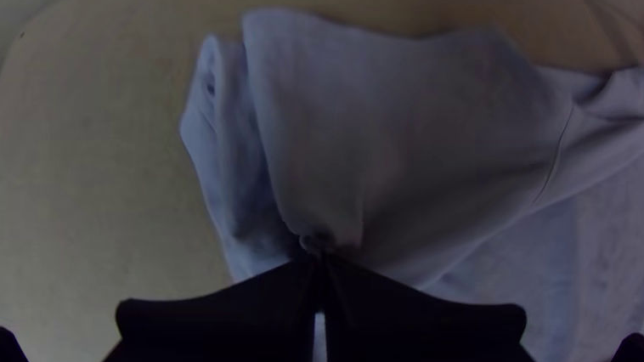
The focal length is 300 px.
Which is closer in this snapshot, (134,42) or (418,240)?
(418,240)

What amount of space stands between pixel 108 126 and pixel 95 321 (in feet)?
0.412

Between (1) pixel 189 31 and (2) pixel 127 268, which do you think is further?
(1) pixel 189 31

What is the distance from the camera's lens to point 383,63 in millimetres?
158

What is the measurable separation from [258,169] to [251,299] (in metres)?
0.082

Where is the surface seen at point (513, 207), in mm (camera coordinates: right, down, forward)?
(108, 15, 140)

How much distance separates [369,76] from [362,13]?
7.0cm

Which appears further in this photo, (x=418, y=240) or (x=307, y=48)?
(x=307, y=48)

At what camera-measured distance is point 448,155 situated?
14.5cm

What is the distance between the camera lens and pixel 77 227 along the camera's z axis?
13.6 cm

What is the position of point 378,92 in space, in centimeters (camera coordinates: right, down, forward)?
(3.1, -4.8, 15.2)

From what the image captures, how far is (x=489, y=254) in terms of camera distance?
144mm

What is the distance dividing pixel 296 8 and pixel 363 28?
49 millimetres

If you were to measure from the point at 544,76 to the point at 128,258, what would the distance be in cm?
29.9

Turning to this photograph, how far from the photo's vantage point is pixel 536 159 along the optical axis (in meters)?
0.146

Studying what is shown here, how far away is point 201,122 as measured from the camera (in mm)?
143

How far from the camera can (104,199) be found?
0.465ft

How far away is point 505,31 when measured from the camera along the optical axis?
0.648 feet

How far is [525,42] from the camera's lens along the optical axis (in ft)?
0.647

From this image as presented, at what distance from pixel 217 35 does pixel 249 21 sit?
2.8 cm

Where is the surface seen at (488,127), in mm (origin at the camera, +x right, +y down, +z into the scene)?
(96, -31, 149)
